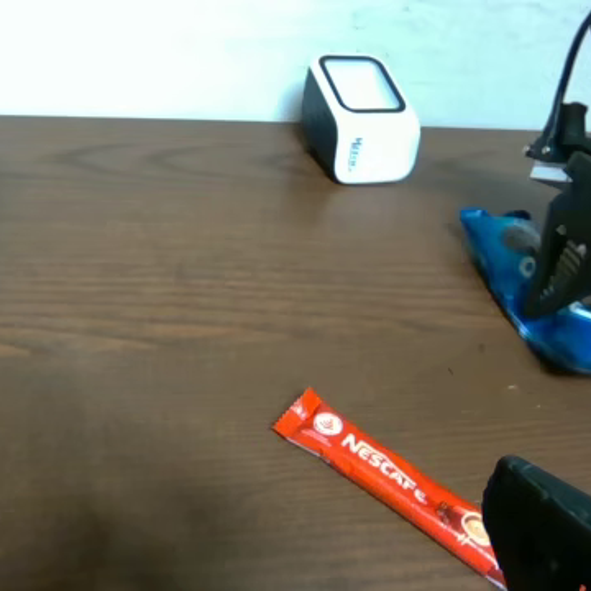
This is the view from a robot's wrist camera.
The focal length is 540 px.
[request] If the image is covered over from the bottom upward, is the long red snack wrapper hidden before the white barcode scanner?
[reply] Yes.
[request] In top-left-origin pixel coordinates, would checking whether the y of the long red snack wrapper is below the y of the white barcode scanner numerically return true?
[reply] No.
